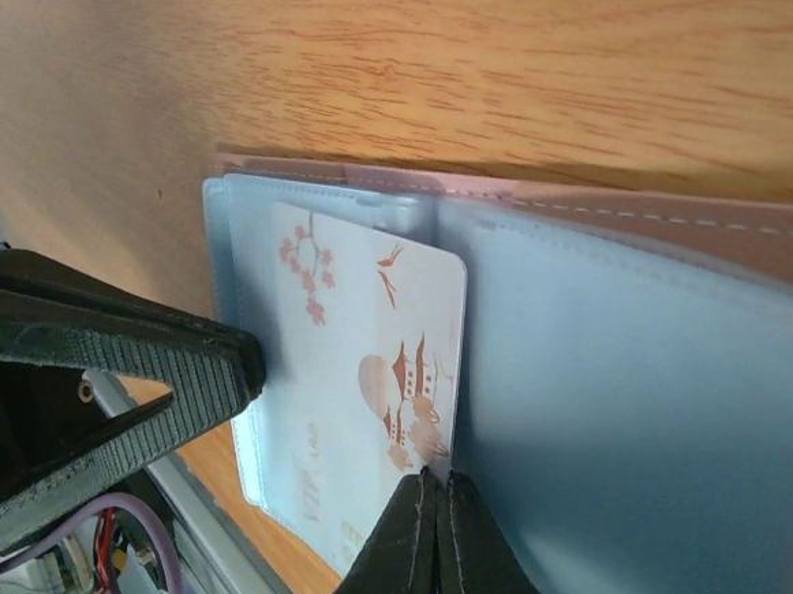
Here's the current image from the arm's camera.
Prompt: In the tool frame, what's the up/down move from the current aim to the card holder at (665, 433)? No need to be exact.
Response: Up: 27 mm

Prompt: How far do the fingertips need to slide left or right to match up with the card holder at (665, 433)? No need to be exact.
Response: Right: 30 mm

